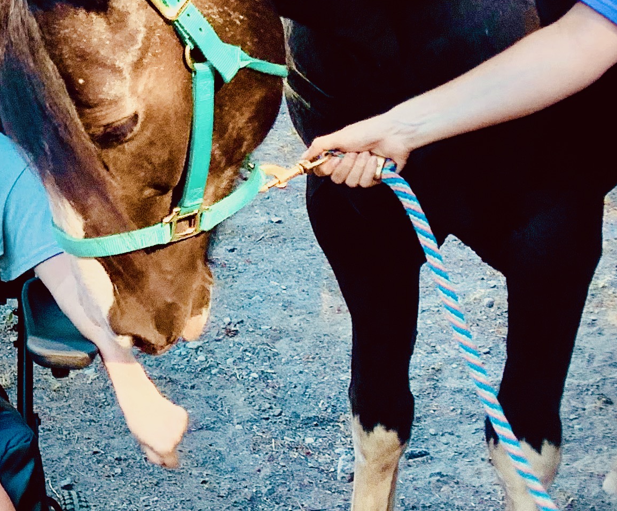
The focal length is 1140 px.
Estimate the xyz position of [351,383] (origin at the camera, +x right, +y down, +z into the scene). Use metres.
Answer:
(0.10, 0.30, 2.78)

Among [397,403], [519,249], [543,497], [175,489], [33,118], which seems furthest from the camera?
[175,489]

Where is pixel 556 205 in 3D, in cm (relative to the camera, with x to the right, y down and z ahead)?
(47, -10, 225)

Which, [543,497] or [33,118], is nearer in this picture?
[33,118]

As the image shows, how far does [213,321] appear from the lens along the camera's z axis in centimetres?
441

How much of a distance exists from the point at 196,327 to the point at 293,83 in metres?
0.67

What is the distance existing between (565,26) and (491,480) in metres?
2.00

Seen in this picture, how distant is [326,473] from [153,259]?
73.9 inches

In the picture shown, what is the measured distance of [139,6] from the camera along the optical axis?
154 centimetres

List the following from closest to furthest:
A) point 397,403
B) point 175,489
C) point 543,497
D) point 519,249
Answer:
point 543,497, point 519,249, point 397,403, point 175,489

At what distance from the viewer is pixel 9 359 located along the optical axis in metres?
4.06

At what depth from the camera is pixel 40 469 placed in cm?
213

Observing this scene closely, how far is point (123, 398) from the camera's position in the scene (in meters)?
1.97

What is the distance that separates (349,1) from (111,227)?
1.88 ft

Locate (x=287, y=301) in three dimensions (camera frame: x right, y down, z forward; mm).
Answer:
(-89, 182, 4611)

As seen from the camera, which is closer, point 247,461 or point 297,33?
point 297,33

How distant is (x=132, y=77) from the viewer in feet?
5.07

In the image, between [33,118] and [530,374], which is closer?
[33,118]

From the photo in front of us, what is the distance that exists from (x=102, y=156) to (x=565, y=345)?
46.2 inches

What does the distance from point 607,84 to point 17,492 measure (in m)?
1.36

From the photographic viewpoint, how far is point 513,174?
2.22 metres

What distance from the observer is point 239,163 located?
1780 mm

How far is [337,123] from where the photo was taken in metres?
2.25
